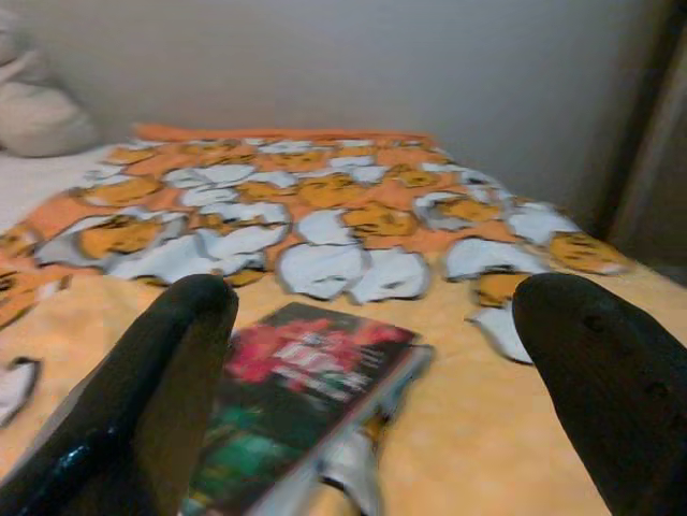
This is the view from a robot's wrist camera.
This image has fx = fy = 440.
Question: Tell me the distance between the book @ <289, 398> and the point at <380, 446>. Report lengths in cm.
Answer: Roughly 6.6 centimetres in a straight line.

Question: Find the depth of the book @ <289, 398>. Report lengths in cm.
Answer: Close to 28.4 centimetres.

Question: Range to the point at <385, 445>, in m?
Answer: The camera is 0.279 metres from the point at <385, 445>.

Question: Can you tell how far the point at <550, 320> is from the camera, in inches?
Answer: The camera is 3.5 inches from the point at <550, 320>.

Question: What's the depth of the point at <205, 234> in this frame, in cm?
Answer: That's 57.3 centimetres.

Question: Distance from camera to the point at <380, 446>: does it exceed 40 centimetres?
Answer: no

